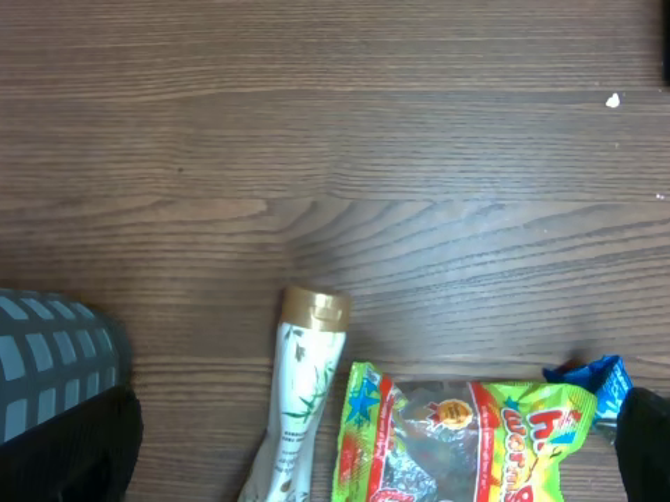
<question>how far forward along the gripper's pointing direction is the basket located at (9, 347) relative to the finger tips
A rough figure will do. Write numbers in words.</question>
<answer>Ten centimetres</answer>
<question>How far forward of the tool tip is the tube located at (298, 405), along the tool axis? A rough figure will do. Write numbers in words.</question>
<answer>Fifteen centimetres</answer>
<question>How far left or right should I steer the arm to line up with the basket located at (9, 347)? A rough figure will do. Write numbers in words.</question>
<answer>Left seventeen centimetres</answer>
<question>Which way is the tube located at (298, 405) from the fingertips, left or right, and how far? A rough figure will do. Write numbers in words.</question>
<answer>Left five centimetres</answer>
